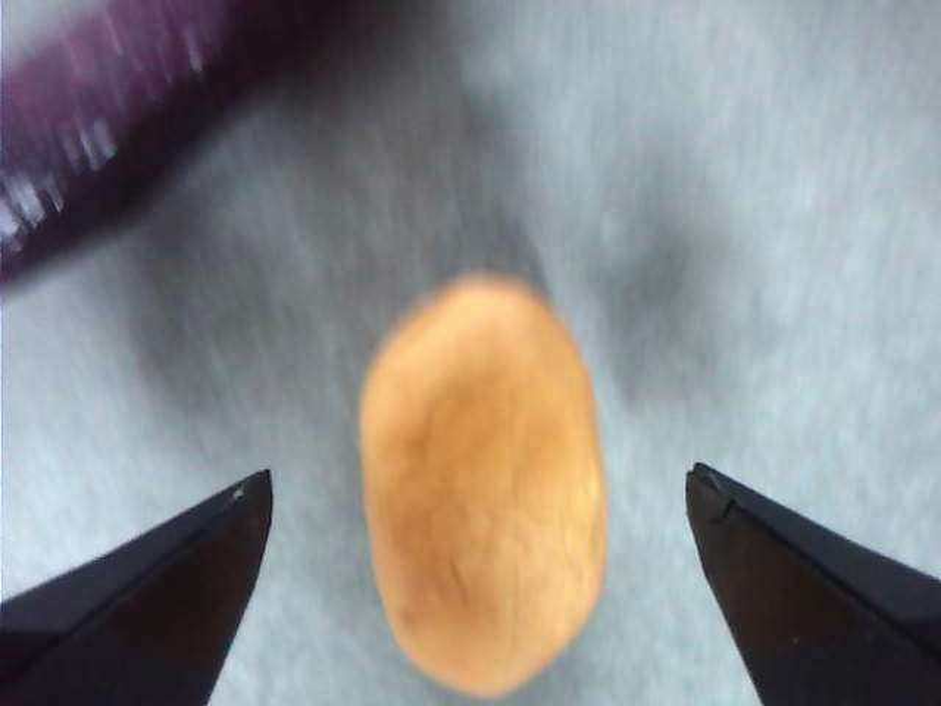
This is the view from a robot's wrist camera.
Query: Would a gripper nudging the eggplant straight to the image's closest side edge push it left or right?
Result: left
Query: In the camera's image, would moving the eggplant straight to the left head it toward the potato?
Result: no
Query: If a gradient fades the image to black at its top edge, which of the potato or the eggplant would be dimmed more?
Result: the eggplant
